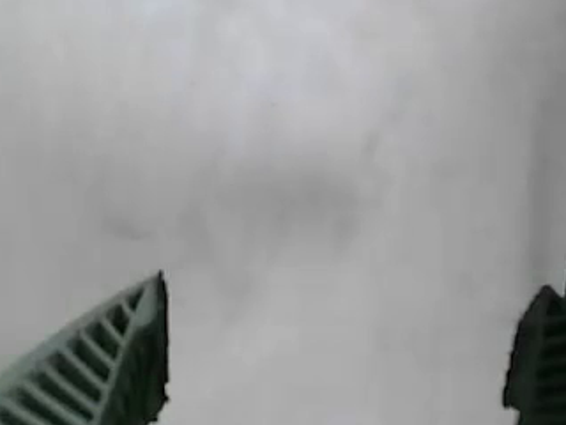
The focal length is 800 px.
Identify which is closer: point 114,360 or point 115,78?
point 114,360

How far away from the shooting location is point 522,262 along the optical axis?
15.1 centimetres

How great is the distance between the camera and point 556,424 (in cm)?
10.5

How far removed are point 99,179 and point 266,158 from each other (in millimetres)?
32

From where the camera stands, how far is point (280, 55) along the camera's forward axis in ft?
0.491

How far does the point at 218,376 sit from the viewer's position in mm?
151

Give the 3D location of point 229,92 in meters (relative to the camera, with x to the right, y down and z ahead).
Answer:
(-0.010, -0.022, 0.149)

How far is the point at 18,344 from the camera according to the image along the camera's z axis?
0.493 ft

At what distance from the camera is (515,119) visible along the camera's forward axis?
15.1 cm

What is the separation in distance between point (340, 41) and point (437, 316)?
5.3 centimetres

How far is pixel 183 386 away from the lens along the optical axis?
0.151 metres

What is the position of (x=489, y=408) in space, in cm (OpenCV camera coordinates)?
(3.6, 3.4, 15.2)

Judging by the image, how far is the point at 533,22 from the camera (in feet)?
0.495

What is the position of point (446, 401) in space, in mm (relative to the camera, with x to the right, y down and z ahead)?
(29, 33, 151)

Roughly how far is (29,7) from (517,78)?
0.302ft

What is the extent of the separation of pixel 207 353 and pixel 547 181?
0.069 metres

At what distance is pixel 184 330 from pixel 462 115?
2.54 inches

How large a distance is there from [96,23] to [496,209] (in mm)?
81

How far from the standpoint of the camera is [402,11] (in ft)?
0.492

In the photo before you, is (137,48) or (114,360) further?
(137,48)
